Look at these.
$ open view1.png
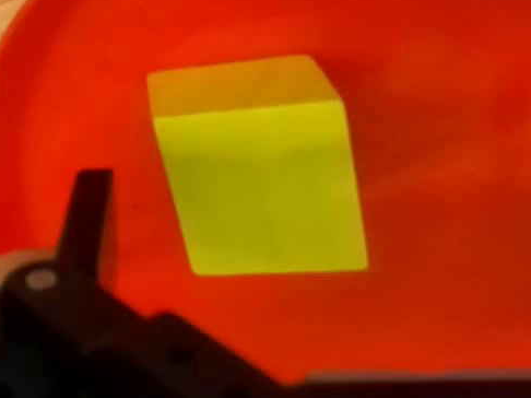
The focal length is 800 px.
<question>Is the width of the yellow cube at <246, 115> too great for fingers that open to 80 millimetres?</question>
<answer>No.</answer>
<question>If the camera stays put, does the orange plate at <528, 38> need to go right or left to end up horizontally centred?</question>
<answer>left</answer>
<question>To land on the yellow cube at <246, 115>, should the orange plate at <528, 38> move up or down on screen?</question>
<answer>down</answer>
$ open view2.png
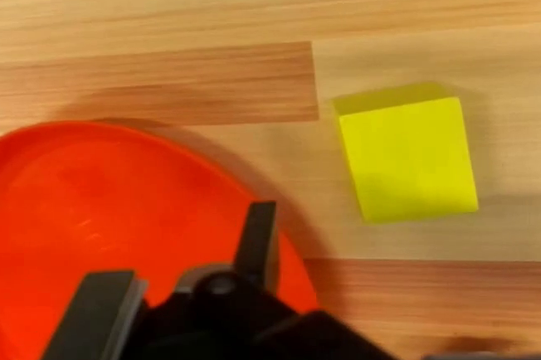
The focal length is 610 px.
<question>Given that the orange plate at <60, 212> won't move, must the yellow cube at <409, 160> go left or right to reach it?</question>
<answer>left</answer>
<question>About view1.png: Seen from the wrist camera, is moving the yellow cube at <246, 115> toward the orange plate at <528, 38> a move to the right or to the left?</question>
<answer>right</answer>
